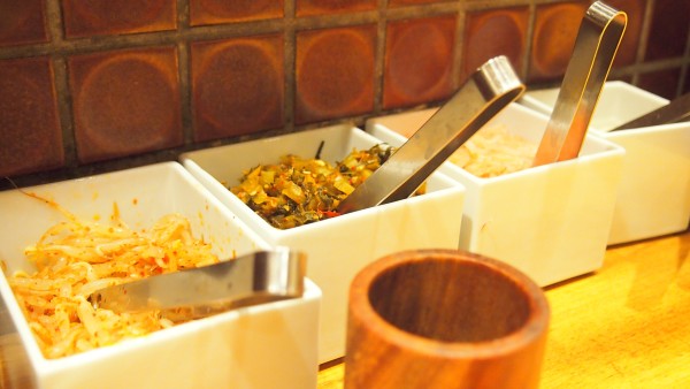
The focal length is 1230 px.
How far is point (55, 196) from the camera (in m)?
0.737
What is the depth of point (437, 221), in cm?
74.1
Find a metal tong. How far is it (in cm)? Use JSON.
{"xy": [212, 287], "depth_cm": 58.9}
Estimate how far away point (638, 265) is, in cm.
85.0
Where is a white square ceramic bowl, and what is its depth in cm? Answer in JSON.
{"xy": [338, 231], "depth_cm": 69.8}
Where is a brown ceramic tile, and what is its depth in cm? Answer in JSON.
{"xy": [125, 103], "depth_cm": 76.3}
